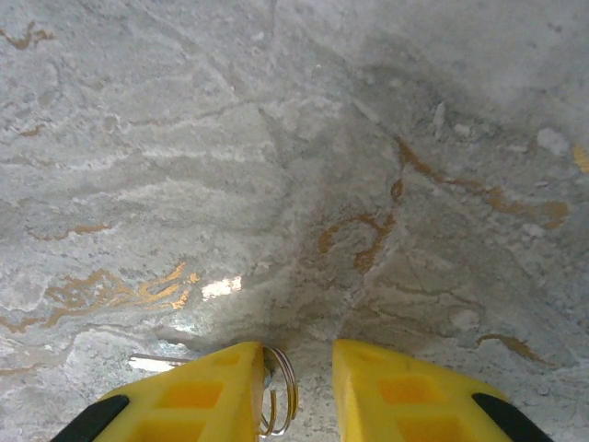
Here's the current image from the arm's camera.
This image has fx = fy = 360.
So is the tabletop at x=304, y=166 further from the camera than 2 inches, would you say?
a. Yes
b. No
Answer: a.
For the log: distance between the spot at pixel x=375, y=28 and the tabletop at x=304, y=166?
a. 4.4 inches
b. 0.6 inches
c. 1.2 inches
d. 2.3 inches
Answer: c.
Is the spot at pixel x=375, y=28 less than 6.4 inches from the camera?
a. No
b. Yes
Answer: b.
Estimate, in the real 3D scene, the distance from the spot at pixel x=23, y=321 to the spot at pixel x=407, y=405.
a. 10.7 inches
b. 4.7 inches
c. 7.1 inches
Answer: b.
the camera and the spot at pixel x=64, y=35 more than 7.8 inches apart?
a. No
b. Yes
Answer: a.
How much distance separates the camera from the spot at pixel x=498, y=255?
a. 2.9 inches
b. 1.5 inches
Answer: a.
